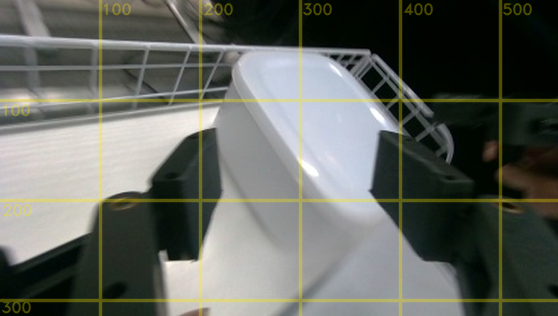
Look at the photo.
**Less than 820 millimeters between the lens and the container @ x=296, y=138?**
Yes.

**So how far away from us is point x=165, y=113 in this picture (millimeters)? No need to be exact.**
449 millimeters.

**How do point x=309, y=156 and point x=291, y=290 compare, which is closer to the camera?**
Point x=309, y=156.

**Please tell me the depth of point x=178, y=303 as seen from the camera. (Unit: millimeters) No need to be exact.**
300 millimeters.

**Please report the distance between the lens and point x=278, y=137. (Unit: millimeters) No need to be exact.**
325 millimeters.

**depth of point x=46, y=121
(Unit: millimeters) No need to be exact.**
346 millimeters.

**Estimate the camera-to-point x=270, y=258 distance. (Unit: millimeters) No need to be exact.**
385 millimeters.

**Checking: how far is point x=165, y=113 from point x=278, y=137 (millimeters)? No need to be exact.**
222 millimeters.

